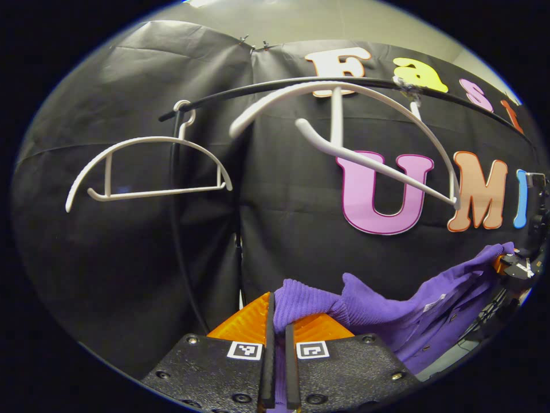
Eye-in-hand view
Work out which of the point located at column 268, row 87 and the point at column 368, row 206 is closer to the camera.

the point located at column 268, row 87

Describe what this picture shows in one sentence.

A gripper holds a purple garment in front of a black backdrop with colorful letters, while two white hangers hang from a thin black bar.

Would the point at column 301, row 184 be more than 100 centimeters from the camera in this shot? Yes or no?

no

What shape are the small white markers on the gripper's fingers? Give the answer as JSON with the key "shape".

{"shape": "rectangular"}

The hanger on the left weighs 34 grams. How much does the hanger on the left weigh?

34 grams

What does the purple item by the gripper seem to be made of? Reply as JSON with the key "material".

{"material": "fabric"}

